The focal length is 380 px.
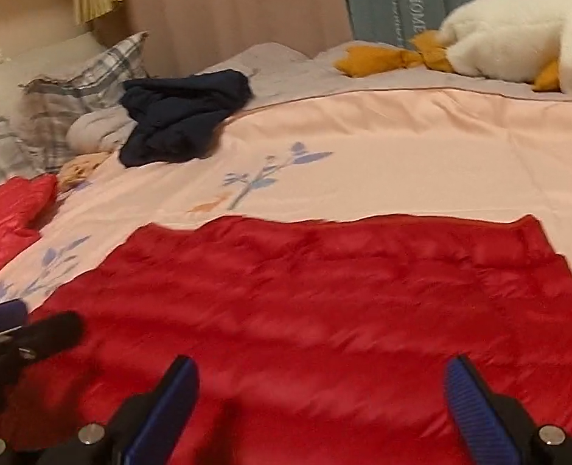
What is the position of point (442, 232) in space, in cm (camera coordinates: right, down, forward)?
(10.3, -0.1, 23.3)

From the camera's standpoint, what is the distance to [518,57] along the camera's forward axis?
0.579 m

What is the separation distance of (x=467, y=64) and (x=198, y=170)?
0.579 metres

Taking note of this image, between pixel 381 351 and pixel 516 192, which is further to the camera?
pixel 516 192

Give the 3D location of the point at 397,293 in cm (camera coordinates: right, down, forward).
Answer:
(5.6, 3.0, 18.0)

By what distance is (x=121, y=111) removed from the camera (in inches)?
39.28

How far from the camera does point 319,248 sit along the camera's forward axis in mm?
243

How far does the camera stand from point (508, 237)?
0.224m

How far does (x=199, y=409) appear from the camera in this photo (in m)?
0.139

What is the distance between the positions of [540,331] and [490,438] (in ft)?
0.337

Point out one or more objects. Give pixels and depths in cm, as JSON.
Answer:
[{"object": "dark navy garment", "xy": [184, 117], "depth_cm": 73.5}, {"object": "plaid pillows", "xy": [77, 101], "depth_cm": 105.1}, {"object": "white plush goose", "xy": [549, 41], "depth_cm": 50.8}]

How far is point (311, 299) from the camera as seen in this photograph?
18.3 centimetres

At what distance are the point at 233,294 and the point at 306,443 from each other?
0.316 feet

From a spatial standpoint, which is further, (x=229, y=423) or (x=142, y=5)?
(x=142, y=5)

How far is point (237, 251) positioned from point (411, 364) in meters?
0.141

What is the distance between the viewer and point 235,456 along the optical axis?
4.70 inches

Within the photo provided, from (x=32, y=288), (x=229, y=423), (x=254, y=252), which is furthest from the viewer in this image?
(x=32, y=288)

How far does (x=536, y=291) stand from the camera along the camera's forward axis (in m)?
0.180
